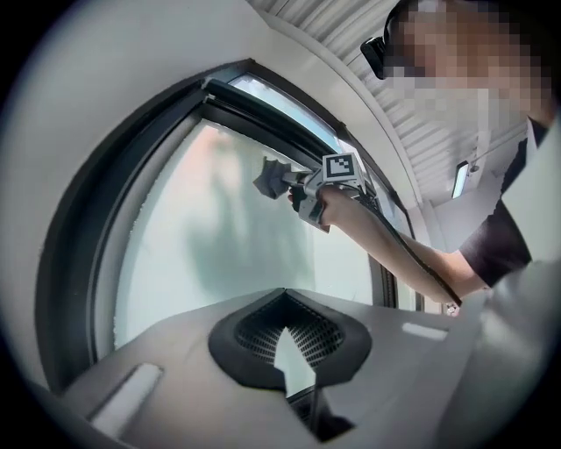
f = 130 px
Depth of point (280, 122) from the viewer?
338 millimetres

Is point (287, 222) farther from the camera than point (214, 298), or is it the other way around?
Point (287, 222)

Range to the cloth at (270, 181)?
322 millimetres

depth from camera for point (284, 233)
334 millimetres

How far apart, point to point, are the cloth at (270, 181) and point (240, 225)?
134 millimetres

